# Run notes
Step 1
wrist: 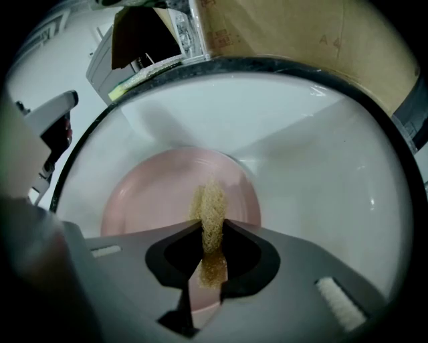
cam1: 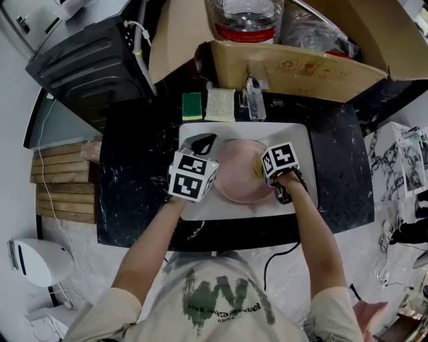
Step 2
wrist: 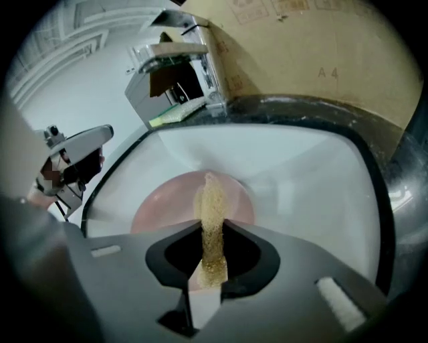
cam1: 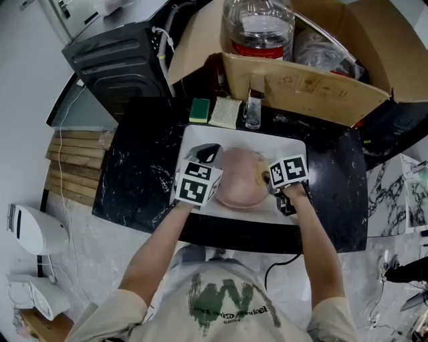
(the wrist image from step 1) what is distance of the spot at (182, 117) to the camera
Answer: It's 0.151 m away.
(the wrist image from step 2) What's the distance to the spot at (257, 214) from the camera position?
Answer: I'd say 0.175 m.
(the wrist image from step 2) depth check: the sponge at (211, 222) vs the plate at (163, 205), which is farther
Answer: Looks like the plate.
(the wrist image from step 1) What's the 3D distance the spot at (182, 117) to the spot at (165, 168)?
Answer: Around 0.108 m, point to point.
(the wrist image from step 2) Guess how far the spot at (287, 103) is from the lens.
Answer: I'd estimate 0.116 m.
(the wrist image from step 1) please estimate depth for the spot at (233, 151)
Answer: Its depth is about 0.173 m.
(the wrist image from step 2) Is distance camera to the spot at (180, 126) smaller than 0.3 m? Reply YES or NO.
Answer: YES.
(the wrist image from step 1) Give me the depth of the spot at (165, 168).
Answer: It's roughly 0.198 m from the lens.
